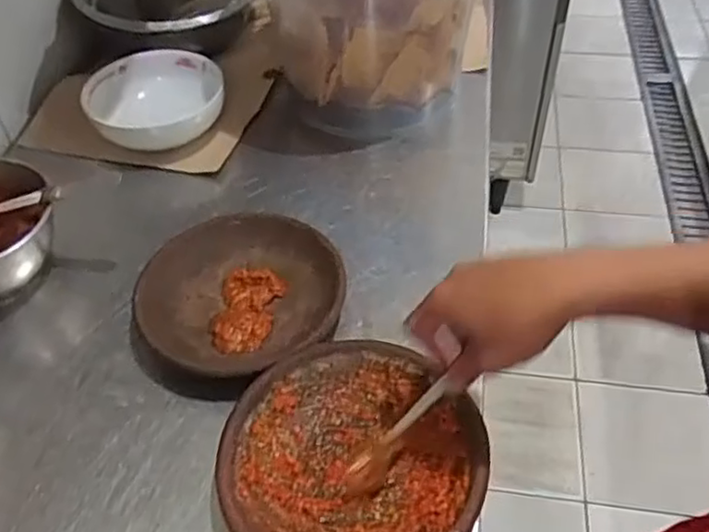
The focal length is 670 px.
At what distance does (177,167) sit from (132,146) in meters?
0.058

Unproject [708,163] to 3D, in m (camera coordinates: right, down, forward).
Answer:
(1.181, -0.343, 2.250)

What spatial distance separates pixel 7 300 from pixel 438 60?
56.8 centimetres

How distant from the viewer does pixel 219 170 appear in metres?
0.804

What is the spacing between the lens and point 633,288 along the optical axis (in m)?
0.408

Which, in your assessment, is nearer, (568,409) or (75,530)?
(75,530)

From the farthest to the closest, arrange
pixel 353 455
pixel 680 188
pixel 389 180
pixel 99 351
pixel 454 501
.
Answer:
pixel 680 188 → pixel 389 180 → pixel 99 351 → pixel 353 455 → pixel 454 501

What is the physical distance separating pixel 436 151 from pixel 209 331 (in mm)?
365

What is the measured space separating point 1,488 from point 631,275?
0.591 m

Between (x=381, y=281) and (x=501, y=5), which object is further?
(x=501, y=5)

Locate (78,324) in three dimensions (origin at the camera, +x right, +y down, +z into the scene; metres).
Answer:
(-0.310, 0.066, 0.757)

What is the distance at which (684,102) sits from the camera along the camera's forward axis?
2.437 m

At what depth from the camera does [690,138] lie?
2284mm

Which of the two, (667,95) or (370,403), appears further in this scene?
(667,95)

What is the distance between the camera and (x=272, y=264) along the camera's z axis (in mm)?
688

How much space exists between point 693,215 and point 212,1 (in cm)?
177.3

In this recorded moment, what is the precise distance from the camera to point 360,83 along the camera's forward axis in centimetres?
79.7

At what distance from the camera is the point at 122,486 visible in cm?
54.4

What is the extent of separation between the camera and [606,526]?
4.502 ft

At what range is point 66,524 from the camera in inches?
20.79

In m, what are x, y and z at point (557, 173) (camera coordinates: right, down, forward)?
(0.660, -0.302, 2.198)

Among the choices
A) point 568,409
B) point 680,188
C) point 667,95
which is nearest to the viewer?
point 568,409

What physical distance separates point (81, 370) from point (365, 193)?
35.6 cm
